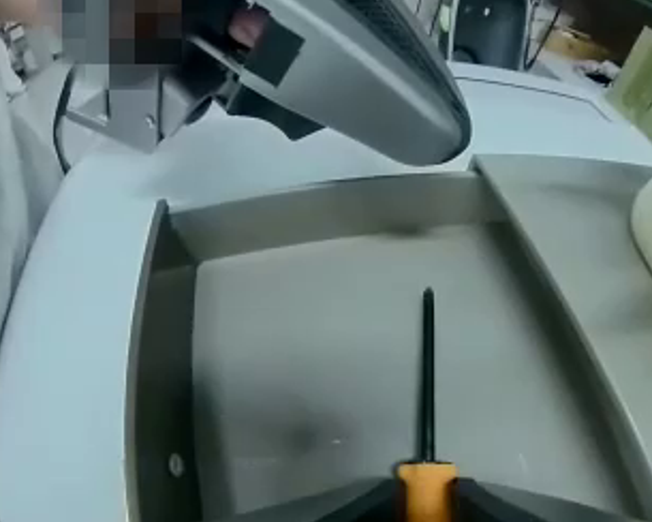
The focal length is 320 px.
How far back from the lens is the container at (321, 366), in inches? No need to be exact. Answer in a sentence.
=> The container at (321, 366) has a depth from the camera of 5 in.
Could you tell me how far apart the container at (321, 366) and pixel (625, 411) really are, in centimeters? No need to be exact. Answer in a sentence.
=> The distance from the container at (321, 366) to pixel (625, 411) is 11 cm.
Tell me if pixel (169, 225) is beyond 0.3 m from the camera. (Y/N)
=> N
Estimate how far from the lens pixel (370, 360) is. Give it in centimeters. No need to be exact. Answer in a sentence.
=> Pixel (370, 360) is at a depth of 13 cm.
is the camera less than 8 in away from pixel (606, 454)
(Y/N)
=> Y
